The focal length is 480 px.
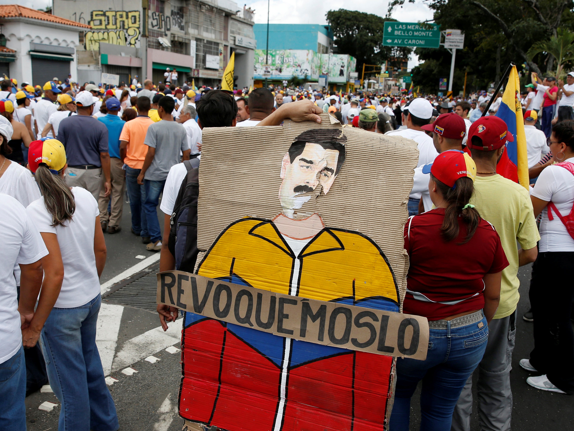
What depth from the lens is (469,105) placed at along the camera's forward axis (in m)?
9.91

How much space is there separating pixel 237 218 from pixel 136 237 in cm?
574

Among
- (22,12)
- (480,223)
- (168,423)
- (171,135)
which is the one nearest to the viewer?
(480,223)

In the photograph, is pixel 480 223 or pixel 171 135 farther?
pixel 171 135

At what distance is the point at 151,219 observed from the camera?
6.74 m

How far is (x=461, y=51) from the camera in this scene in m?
42.0

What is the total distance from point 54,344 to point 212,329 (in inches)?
43.8

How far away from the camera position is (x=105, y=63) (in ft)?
118

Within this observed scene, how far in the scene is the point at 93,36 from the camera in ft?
137

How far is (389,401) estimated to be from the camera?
1886mm

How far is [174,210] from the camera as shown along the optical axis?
8.12 feet

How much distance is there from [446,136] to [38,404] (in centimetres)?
352

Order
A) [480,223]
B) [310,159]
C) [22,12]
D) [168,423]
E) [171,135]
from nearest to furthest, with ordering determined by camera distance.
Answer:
[310,159], [480,223], [168,423], [171,135], [22,12]

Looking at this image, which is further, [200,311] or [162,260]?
[162,260]

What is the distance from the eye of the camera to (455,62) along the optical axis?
4404cm

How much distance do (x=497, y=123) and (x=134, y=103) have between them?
311 inches

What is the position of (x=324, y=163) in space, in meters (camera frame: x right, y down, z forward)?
(0.15, -0.20, 1.91)

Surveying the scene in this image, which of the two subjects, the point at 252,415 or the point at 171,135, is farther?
the point at 171,135

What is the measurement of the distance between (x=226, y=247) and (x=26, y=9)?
3559cm

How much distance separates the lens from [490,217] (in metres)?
2.85

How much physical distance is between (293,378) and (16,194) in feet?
7.44

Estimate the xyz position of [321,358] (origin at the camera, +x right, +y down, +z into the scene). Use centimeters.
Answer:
(14, 57, 192)

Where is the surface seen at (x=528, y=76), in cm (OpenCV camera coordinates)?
(1259, -723, 2578)
